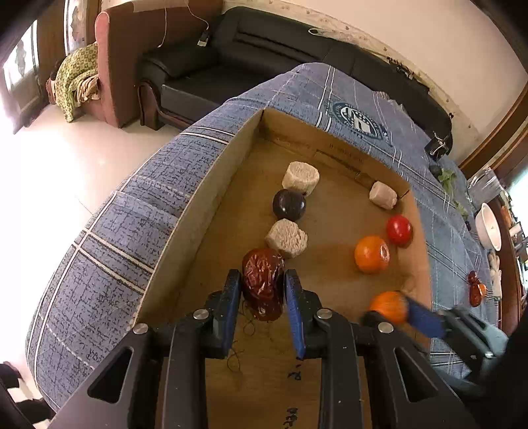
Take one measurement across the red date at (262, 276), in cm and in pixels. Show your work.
Physical size: about 4.4 cm
Edge pixels: (261, 321), (264, 247)
Size in the image = sqrt((264 - 261)^2 + (321 - 247)^2) = 74 px
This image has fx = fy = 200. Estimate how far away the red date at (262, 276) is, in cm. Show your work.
Depth = focal length * physical size / size in the image = 200 * 4.4 / 74 = 11.9 cm
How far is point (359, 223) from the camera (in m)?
0.19
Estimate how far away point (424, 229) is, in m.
0.23
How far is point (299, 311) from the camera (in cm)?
8.1
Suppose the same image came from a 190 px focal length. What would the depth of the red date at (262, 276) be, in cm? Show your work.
Depth = focal length * physical size / size in the image = 190 * 4.4 / 74 = 11.3 cm
